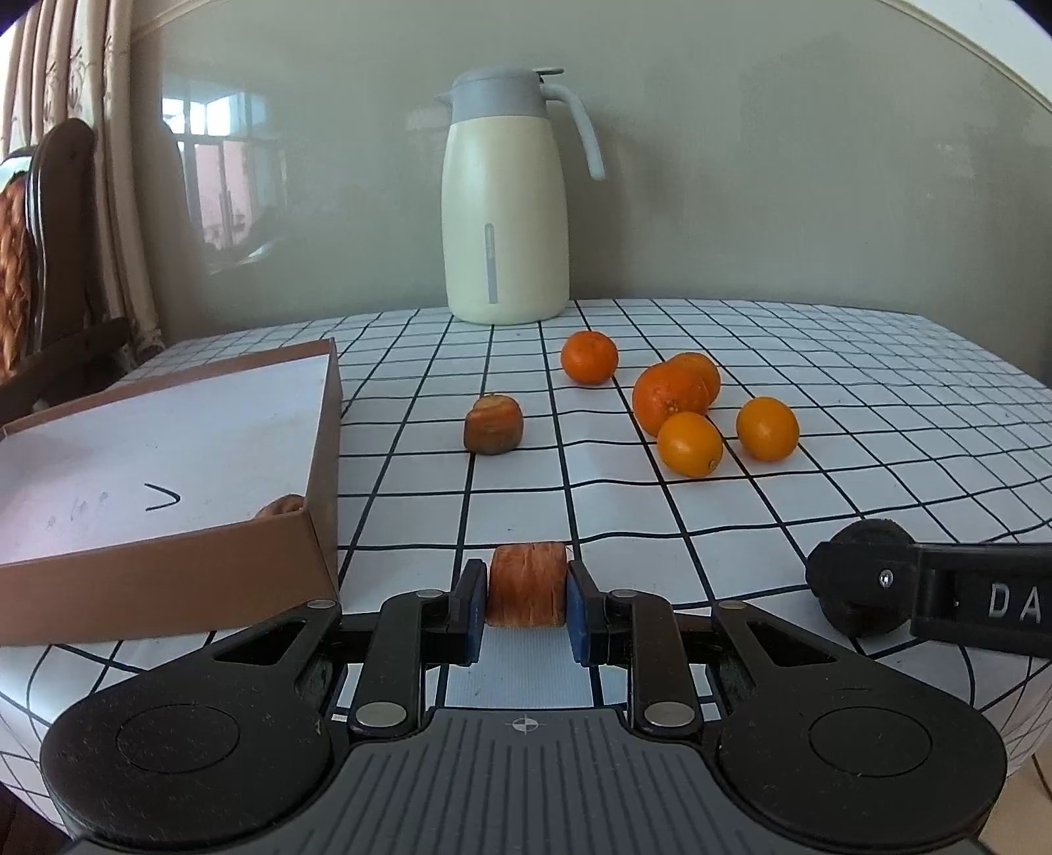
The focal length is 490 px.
the on-screen vertical direction for getting the cream thermos jug to the brown cardboard box @ (x=165, y=454) is down
the brown cardboard box @ (x=165, y=454) is the destination; in depth from the camera, the cream thermos jug goes closer
The cream thermos jug, compared to the brown cardboard box @ (x=165, y=454), appears on the right side in the image.
In image terms, the vertical direction the cream thermos jug must move to reach the brown withered fruit @ (x=494, y=426) is down.
versus the cream thermos jug, the brown withered fruit @ (x=494, y=426) in camera depth: closer
